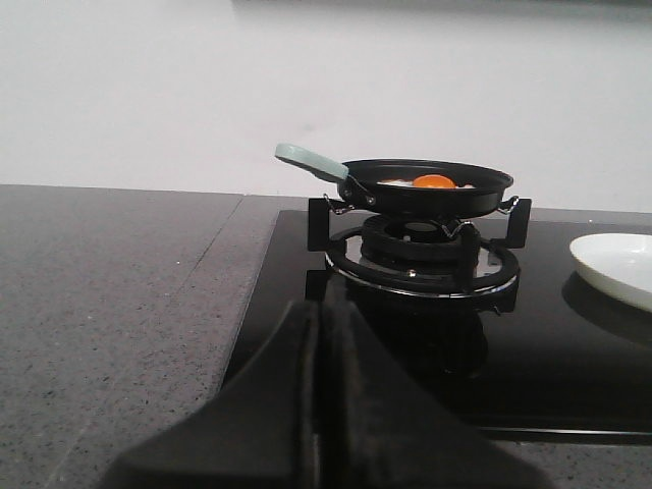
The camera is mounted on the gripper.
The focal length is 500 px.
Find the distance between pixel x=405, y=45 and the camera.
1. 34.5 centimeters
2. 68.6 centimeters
2. 68.6 centimeters
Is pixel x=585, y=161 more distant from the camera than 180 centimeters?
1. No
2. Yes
1. No
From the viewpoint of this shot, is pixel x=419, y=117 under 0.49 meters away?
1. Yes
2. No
2. No
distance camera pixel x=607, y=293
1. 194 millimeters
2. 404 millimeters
2. 404 millimeters
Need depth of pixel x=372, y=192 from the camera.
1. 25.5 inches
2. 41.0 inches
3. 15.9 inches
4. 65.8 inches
3. 15.9 inches
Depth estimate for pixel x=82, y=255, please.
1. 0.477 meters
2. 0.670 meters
1. 0.477 meters
